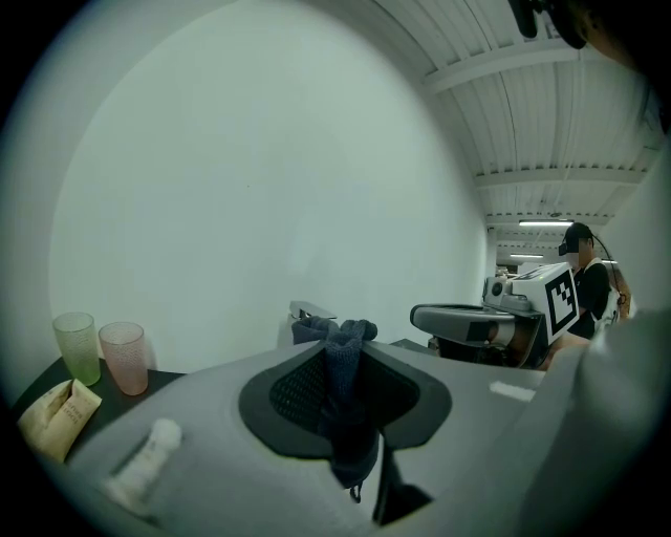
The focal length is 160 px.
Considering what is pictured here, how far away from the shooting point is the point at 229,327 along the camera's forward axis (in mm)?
254

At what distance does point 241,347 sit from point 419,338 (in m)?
0.806

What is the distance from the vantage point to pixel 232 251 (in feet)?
0.833

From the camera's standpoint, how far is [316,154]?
340 mm

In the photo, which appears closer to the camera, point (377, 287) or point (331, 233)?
point (331, 233)

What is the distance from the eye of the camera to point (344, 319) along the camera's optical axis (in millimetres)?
419

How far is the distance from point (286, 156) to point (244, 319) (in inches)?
13.80

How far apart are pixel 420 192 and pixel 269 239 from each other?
0.700 meters

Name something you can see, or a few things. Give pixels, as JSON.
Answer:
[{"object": "dark blue cloth", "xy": [347, 409]}]

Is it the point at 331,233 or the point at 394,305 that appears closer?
the point at 331,233

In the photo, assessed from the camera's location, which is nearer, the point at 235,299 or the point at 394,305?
the point at 235,299

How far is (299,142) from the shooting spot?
0.310 m

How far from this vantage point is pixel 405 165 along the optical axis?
57.2 cm

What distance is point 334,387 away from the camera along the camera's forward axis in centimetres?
9.5

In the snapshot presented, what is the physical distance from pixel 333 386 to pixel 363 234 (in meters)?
0.399

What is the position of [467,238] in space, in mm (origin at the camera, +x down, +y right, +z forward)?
(-269, 1258, 1264)

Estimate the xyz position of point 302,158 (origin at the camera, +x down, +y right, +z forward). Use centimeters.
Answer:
(-24.9, -7.9, 32.1)

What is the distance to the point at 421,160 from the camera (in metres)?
0.672
